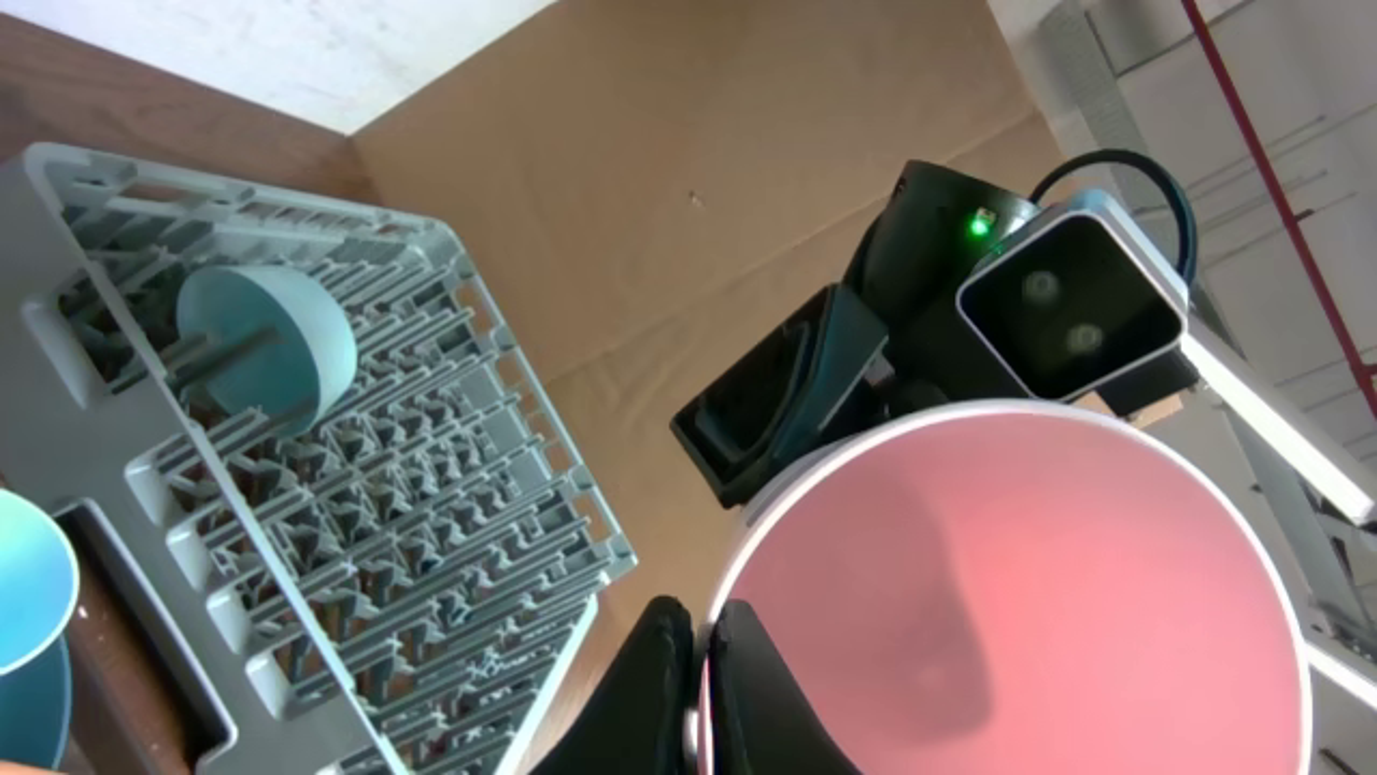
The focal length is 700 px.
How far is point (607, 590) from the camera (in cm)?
95.9
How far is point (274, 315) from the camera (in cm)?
42.3
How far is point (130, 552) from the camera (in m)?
0.356
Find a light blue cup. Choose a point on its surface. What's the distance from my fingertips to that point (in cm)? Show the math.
Where the fingertips would meet: at (686, 636), depth ≈ 9.5 cm
Light blue cup: at (261, 308), depth ≈ 42.3 cm
Ahead = object depth - fingertip depth = 42.3 - 9.5 = 32.8 cm
Right of the fingertips ≈ -26.3 cm
Down from the fingertips ≈ -8.3 cm
Total distance = √(ahead² + right² + down²) = √(32.8² + (-26.3)² + (-8.3)²) = 42.9 cm
